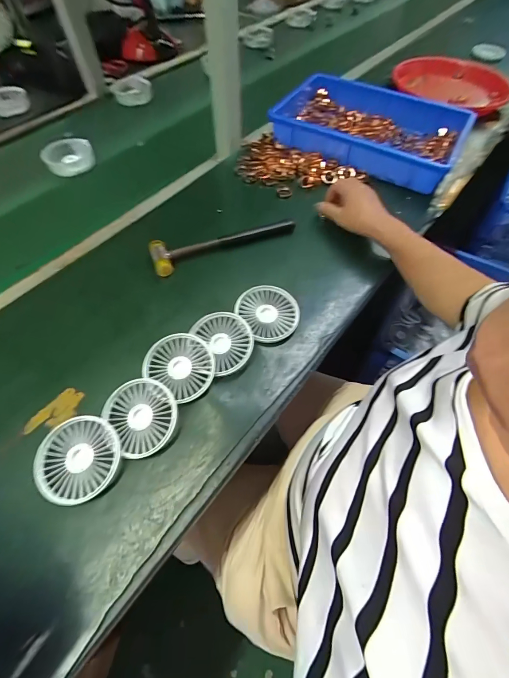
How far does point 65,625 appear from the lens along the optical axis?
0.298 metres

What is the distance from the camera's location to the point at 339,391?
0.598 metres

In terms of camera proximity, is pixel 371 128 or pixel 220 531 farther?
pixel 371 128

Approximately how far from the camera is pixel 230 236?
52.9 centimetres

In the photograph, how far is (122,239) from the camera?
0.543 metres

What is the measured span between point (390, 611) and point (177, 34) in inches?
67.85

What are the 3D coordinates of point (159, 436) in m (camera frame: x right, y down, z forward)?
(-0.108, 0.111, 0.368)

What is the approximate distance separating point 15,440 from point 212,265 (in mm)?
348

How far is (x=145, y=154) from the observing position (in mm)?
757

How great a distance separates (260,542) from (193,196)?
575mm

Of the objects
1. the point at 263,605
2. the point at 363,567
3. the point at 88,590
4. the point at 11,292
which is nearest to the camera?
the point at 363,567

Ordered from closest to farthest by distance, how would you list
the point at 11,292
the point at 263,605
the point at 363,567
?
1. the point at 363,567
2. the point at 263,605
3. the point at 11,292

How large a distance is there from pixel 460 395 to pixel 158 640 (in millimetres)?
1016

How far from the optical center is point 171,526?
13.10 inches

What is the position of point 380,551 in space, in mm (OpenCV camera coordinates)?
(82, 139, 211)

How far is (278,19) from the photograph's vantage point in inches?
48.44

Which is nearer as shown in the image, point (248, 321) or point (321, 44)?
point (248, 321)

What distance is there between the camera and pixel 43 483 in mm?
345

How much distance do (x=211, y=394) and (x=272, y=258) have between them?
0.257 meters

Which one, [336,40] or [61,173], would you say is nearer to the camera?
[61,173]

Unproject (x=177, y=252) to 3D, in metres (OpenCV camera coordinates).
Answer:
(-0.121, -0.135, 0.506)

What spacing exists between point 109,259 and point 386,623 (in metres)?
0.515

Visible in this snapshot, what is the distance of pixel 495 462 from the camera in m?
0.182
